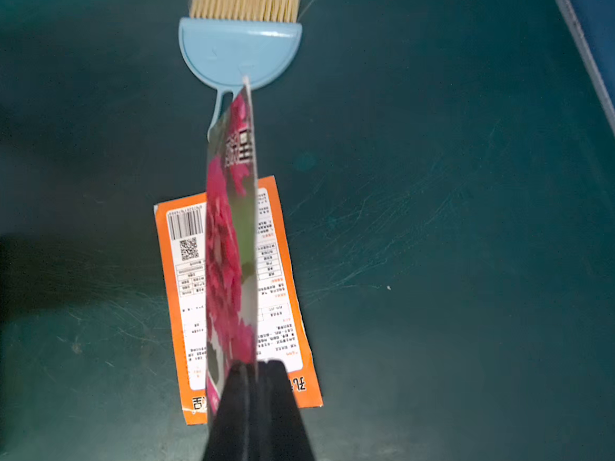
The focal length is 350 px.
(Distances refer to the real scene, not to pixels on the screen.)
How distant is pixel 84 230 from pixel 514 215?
14.72 inches

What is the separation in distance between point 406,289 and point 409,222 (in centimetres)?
5.1

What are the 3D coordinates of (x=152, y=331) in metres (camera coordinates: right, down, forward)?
(-0.137, 0.083, 0.302)

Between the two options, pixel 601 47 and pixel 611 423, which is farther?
pixel 601 47

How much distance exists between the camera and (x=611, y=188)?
322mm

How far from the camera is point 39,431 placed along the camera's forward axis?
11.47 inches

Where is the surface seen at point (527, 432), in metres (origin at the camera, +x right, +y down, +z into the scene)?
(0.150, 0.131, 0.304)

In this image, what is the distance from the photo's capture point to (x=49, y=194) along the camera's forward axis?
1.020 feet

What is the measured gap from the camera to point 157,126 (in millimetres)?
320

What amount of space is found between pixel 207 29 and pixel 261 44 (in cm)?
5.9

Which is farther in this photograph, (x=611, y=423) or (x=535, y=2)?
(x=535, y=2)

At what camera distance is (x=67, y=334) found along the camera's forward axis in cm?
30.0

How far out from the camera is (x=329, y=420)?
0.983ft

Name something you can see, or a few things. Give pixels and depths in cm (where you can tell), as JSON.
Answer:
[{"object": "brush", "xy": [239, 45], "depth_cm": 32.5}, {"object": "glossy magenta-flowered seed packet", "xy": [228, 242]}, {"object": "flat seed bag", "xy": [275, 280], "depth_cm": 30.7}]

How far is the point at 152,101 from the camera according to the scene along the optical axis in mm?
322

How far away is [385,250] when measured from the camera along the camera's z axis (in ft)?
1.028

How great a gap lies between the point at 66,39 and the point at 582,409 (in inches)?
21.51
